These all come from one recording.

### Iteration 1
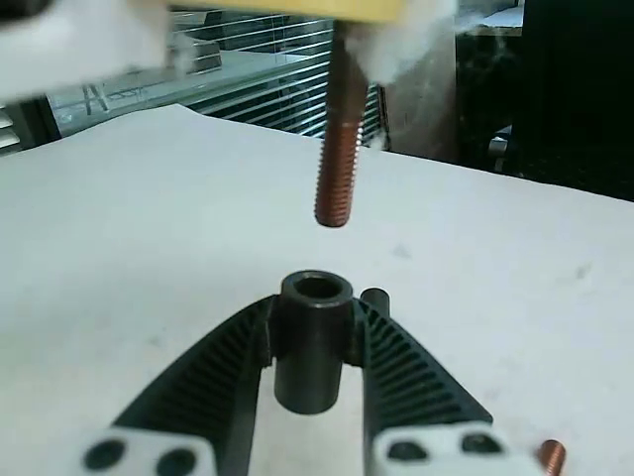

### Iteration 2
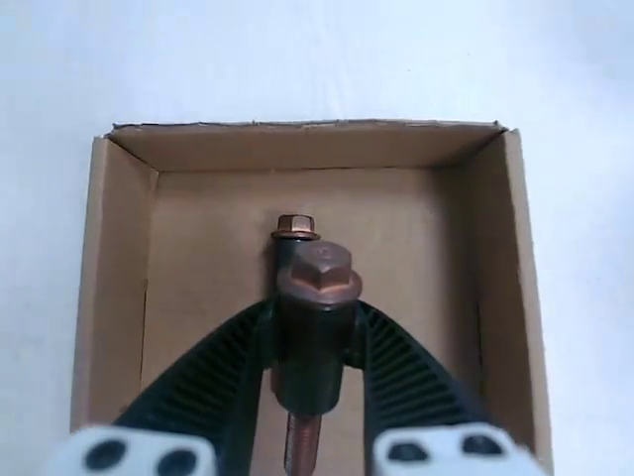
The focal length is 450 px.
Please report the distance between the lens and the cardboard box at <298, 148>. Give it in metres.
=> 0.195 m
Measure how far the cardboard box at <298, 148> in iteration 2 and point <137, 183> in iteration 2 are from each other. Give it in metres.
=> 0.073 m
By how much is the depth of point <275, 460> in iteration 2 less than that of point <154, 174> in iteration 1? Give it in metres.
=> 0.290 m
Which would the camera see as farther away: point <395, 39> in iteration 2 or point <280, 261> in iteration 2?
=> point <395, 39> in iteration 2
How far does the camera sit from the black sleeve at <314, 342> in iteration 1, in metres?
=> 0.118 m
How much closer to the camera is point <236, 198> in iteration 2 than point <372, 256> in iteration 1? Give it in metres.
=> 0.122 m
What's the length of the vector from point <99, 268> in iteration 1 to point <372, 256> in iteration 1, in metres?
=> 0.200 m
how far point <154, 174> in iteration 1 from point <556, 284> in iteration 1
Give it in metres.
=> 0.400 m
